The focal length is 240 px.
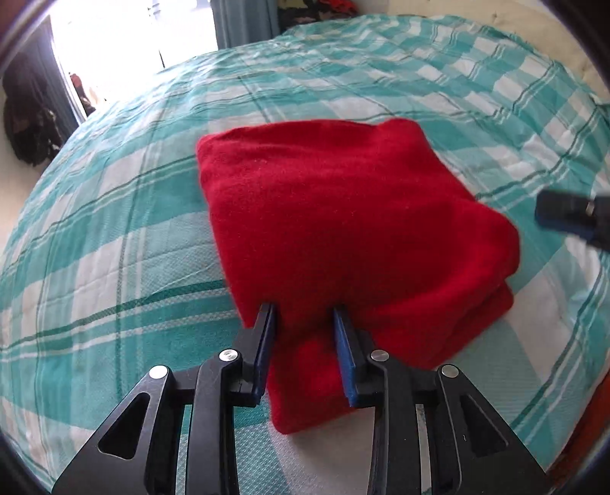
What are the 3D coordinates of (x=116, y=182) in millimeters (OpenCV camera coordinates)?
(-246, -91, 229)

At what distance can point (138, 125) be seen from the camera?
0.333m

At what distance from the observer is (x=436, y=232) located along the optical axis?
0.412ft

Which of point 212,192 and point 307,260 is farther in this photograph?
point 212,192

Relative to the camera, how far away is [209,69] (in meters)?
0.541

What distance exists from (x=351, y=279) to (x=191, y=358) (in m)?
0.102

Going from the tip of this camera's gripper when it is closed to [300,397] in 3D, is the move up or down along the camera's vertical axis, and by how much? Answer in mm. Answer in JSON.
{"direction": "down", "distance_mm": 32}

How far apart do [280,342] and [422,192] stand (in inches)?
5.00

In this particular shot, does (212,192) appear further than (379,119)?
No

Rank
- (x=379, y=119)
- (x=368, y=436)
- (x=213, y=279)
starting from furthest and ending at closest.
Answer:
(x=379, y=119)
(x=213, y=279)
(x=368, y=436)

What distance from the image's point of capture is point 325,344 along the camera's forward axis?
0.107 m

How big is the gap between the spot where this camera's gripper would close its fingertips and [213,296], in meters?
0.057

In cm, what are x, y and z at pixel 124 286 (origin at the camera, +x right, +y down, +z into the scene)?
(-14.2, 2.8, 14.7)

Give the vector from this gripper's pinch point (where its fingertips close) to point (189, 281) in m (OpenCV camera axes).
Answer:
(-0.076, -0.015, 0.015)

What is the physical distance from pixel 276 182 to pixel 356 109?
0.774 ft

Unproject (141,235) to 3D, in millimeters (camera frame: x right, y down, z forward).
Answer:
(-145, -15, 176)

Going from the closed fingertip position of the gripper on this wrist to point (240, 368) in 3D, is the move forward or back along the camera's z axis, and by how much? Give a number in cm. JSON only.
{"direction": "back", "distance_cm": 5.9}

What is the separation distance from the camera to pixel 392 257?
11.8cm

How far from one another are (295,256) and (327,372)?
0.193 feet

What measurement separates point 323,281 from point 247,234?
4.8 centimetres

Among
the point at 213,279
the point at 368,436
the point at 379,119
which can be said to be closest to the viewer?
the point at 368,436

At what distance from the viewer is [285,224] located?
12.3cm

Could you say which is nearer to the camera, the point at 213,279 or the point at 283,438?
the point at 283,438

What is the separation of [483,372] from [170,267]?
0.224m

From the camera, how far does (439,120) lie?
0.268 metres

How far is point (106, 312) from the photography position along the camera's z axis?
13.4 centimetres

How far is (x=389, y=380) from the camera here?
2.46 inches
